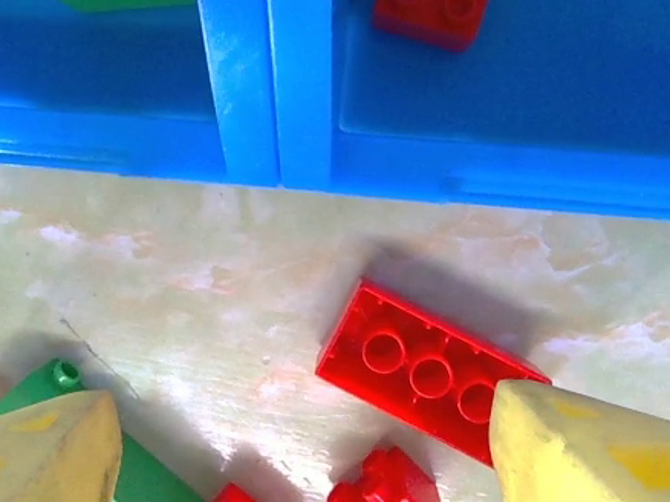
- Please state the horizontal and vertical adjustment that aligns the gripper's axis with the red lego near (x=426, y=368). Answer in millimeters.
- right: 39 mm; down: 56 mm
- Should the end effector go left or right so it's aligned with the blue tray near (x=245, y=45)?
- left
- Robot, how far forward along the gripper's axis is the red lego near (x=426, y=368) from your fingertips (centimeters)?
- around 7.2 cm
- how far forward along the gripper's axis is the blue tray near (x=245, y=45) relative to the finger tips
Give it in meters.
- around 0.037 m
